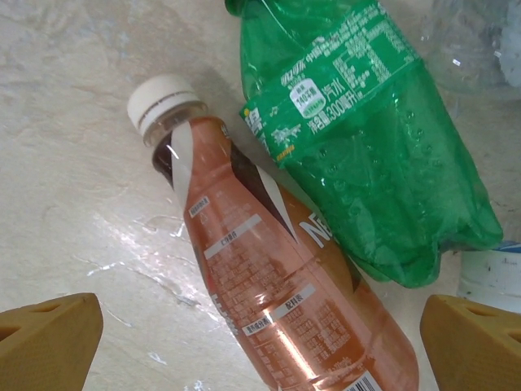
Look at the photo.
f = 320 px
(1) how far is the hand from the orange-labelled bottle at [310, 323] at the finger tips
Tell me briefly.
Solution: It's 0.025 m.
